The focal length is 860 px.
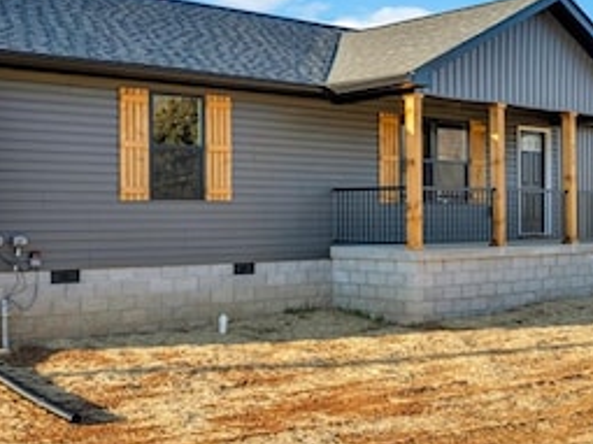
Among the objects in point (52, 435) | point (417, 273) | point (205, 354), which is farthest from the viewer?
point (417, 273)

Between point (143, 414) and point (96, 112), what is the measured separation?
16.0 feet

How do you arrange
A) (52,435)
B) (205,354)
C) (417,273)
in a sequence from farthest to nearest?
1. (417,273)
2. (205,354)
3. (52,435)

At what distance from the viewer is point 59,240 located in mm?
11065

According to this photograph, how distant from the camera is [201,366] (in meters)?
9.78

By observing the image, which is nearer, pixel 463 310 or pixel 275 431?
pixel 275 431

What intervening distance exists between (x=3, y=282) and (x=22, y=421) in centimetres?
335

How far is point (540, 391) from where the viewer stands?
28.1 feet

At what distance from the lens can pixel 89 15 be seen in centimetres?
1246

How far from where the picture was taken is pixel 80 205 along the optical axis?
11.2m

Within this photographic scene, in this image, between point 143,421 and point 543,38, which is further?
point 543,38

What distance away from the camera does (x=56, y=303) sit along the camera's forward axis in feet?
36.2

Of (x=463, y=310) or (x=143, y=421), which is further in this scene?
(x=463, y=310)

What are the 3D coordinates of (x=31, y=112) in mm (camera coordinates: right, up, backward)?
(-3288, 1365, -10844)

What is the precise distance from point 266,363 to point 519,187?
26.4ft

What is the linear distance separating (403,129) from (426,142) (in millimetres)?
668

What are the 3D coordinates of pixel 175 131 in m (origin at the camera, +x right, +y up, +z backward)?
(-1.69, 1.28, -12.16)

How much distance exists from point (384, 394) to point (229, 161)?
5.00 meters

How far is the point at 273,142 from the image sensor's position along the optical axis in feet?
42.6

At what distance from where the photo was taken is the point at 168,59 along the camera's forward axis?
11.8 m

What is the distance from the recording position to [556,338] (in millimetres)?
11465

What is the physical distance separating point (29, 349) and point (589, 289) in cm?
947

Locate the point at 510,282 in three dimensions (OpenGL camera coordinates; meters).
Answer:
(3.42, -0.96, -13.67)
